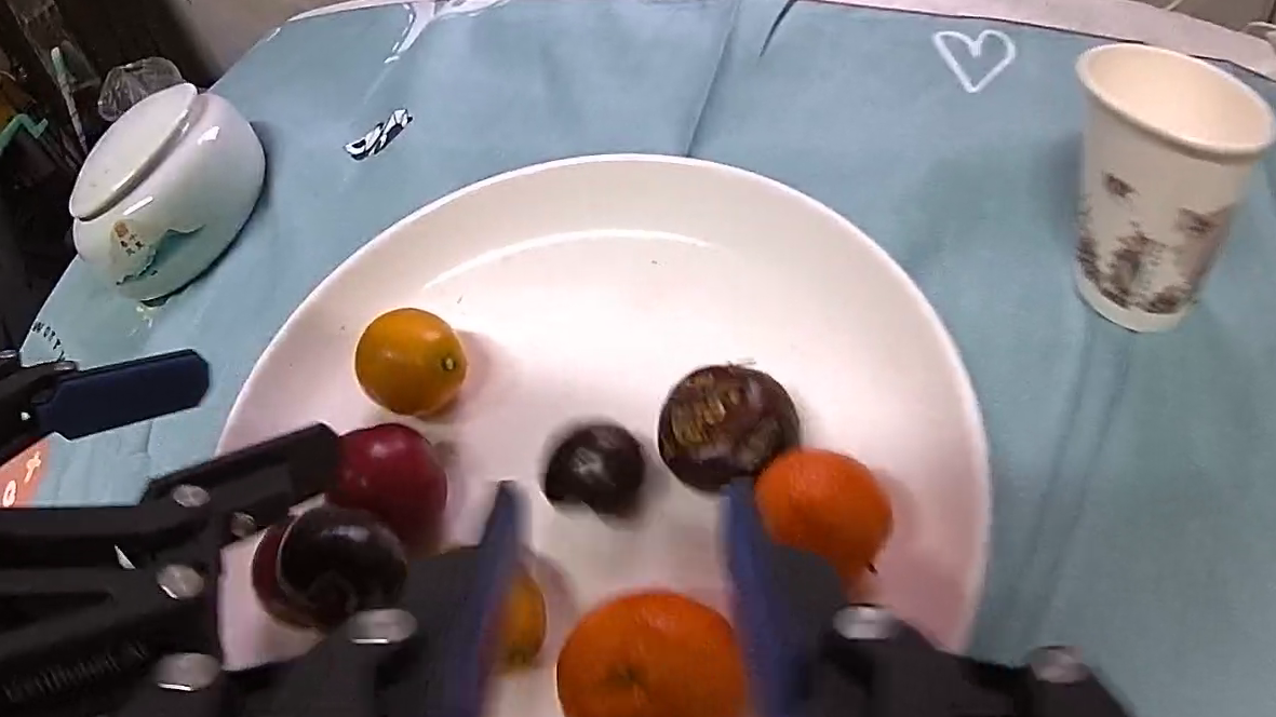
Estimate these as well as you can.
If the camera moved only as far as the white lidded jar is away, would it still fall short of the paper cup?
=> no
If this photo were rotated 90 degrees counterclockwise, would the paper cup be below or above the orange near column 650, row 675?
=> above
With the camera looking straight north, which compass direction, east or west, leads from the white lidded jar toward the paper cup?
=> east
Using a camera frame where z increases straight out from the lens, is the z value of the white lidded jar smaller than that of the orange near column 650, row 675?
=> no
Suppose the white lidded jar is pushed on its right side, camera view. Does it slide toward the orange near column 650, row 675?
=> no
